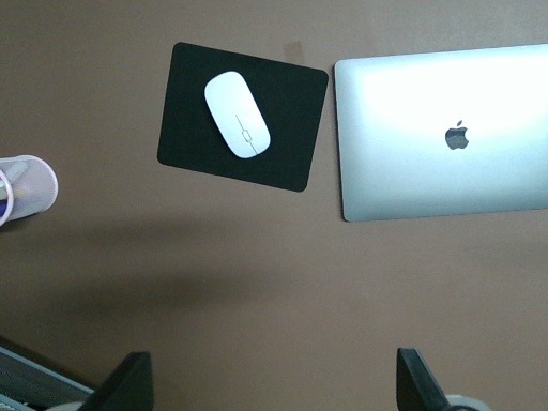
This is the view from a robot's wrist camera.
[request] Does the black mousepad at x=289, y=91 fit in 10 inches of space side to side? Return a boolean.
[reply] true
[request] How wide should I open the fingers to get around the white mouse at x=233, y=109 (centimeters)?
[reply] Maybe 5.6 centimeters.
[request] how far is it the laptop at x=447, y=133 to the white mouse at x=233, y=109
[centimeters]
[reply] My estimate is 27.6 centimeters.
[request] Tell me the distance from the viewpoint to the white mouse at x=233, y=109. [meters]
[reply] About 0.523 meters.
